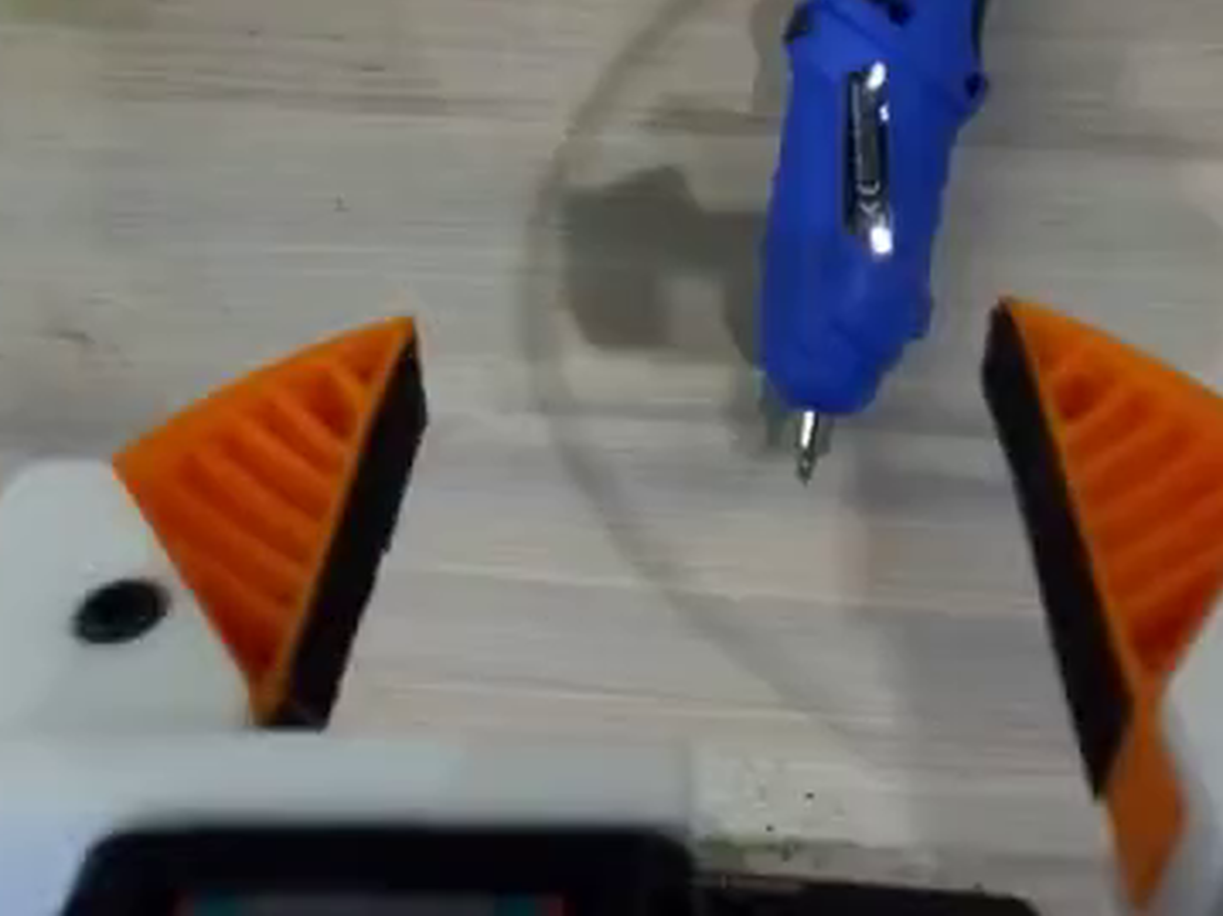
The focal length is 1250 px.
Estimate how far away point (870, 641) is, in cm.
39.5
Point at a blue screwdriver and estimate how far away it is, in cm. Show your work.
Location: (890, 49)
Opposite edges: (784, 65), (983, 91)
Size in the image = √((983 - 784)² + (91 - 65)²) = 201 px
Real size ≈ 5.5 cm
Distance from the camera = focal length × real size / size in the image = 1250 × 5.5 / 201 = 34.2 cm
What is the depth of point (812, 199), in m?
0.329
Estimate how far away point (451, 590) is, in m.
0.401
